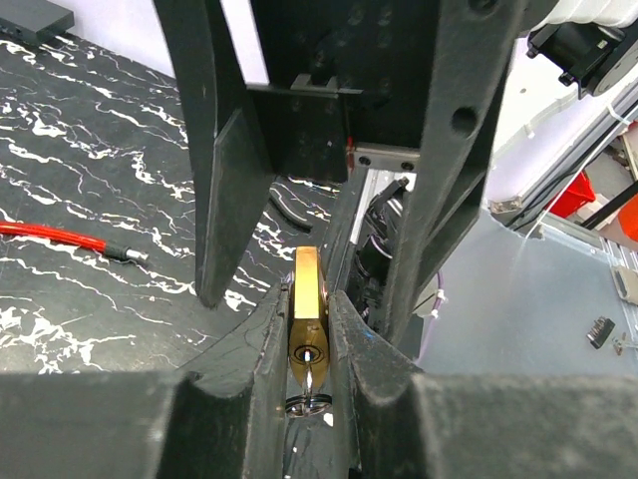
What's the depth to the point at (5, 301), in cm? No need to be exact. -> 43 centimeters.
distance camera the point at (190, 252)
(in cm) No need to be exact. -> 54 centimeters.
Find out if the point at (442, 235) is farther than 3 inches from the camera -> Yes.
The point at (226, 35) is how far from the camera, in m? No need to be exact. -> 0.15 meters.
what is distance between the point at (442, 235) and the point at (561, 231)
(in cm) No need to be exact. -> 81 centimeters.
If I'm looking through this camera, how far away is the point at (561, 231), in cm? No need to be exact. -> 85 centimeters.
